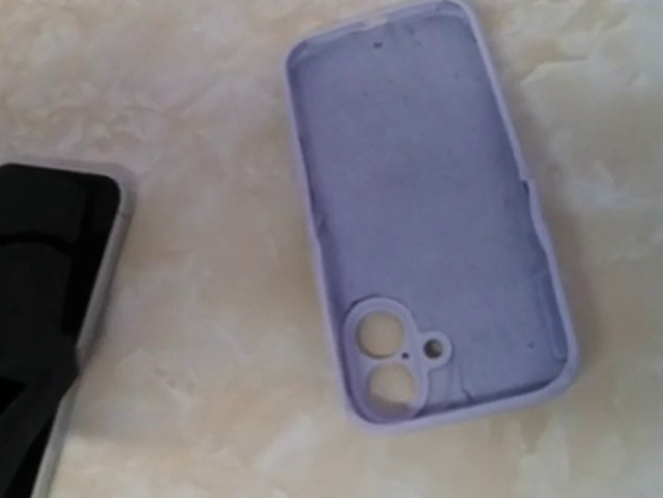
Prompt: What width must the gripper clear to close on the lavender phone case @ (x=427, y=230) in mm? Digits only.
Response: 77

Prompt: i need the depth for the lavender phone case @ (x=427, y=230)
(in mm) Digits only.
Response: 270

